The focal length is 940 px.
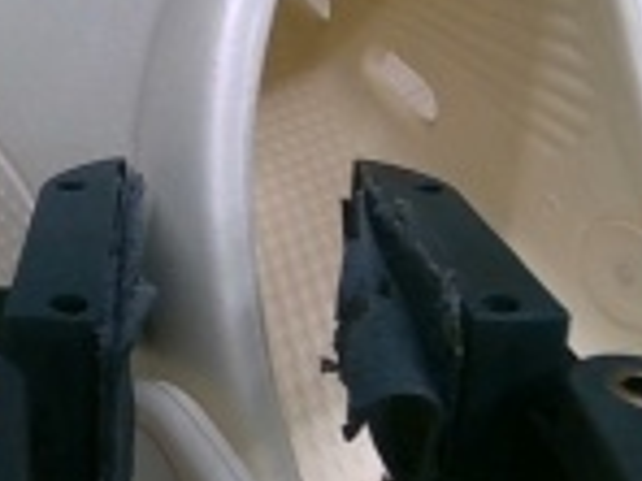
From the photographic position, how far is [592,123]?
15.7cm

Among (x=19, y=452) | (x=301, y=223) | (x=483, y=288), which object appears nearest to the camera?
(x=19, y=452)

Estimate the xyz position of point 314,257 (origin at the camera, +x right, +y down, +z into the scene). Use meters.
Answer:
(-0.002, 0.003, 0.196)

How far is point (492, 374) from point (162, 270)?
34 millimetres

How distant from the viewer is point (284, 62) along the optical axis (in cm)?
20.7

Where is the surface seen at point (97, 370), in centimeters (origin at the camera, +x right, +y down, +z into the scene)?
(-1.8, 1.0, 7.4)

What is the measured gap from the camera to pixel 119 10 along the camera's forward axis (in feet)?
0.384

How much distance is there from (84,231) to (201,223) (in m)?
0.012

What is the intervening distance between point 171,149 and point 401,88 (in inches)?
4.07

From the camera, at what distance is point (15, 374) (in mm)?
68

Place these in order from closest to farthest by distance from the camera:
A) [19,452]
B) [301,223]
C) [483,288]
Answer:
1. [19,452]
2. [483,288]
3. [301,223]

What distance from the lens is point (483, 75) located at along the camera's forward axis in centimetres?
17.3

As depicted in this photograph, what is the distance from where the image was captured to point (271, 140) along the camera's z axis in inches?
8.15

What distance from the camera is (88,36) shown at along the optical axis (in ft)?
0.389

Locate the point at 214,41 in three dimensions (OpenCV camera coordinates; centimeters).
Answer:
(-1.1, -2.0, 9.2)

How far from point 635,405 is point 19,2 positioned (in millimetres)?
99

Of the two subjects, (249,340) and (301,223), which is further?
(301,223)

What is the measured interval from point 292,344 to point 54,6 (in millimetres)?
83

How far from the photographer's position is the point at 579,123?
0.160m

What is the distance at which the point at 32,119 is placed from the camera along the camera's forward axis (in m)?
0.119
